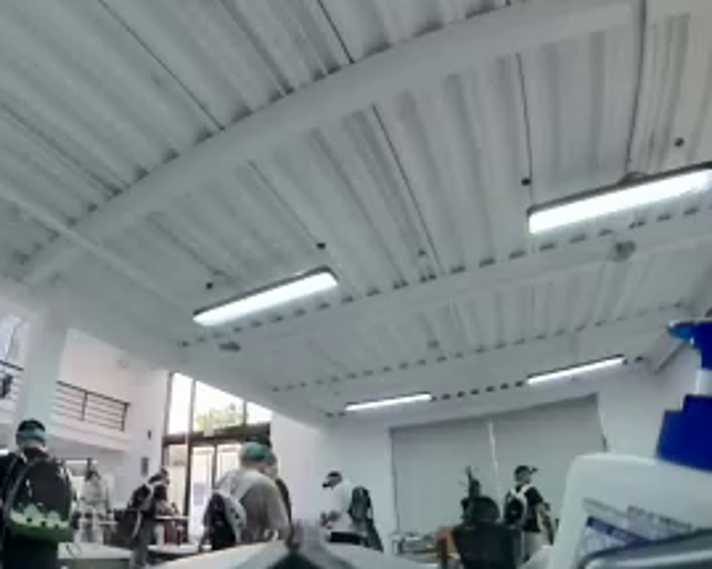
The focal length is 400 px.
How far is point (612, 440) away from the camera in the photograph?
426.6 cm

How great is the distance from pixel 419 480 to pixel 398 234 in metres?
3.378

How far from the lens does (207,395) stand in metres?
4.989

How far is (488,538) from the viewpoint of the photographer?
2137 millimetres

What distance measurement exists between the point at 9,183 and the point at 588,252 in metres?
3.996

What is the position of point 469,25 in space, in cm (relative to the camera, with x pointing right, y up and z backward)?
(49.4, 109.5, -156.7)

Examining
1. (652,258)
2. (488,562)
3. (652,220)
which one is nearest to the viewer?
(488,562)

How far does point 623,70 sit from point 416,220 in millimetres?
1485

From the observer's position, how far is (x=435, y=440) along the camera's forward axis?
476.9cm

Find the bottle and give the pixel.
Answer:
(689, 427)

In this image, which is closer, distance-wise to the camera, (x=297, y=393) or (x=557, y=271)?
(x=557, y=271)

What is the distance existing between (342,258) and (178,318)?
1721 mm

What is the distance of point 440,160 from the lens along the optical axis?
2279 mm

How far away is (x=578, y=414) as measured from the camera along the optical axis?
444.3 centimetres

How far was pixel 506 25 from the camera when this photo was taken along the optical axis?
1.499 m

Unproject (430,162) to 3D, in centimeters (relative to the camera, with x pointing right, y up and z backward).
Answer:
(42.7, 69.8, -228.5)

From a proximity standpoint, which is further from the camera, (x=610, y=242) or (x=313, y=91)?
(x=610, y=242)

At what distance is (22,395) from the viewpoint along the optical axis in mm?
2306
